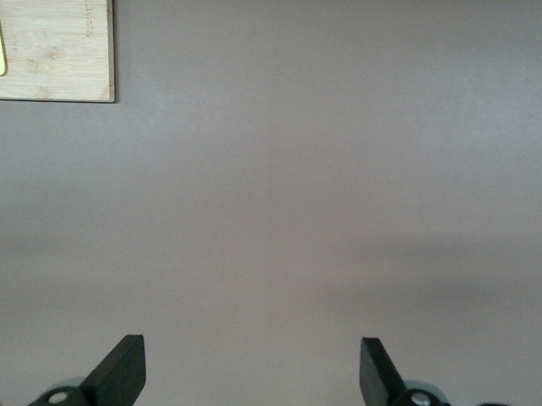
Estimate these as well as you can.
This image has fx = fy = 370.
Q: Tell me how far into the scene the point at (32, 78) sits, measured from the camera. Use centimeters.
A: 54.7 cm
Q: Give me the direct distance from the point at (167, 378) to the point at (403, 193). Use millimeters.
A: 494 mm
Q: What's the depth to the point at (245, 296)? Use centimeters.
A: 59.3 cm
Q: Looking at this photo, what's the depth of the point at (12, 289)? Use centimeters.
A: 60.1 cm
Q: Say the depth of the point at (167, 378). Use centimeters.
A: 61.4 cm
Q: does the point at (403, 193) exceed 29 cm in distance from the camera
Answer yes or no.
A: yes
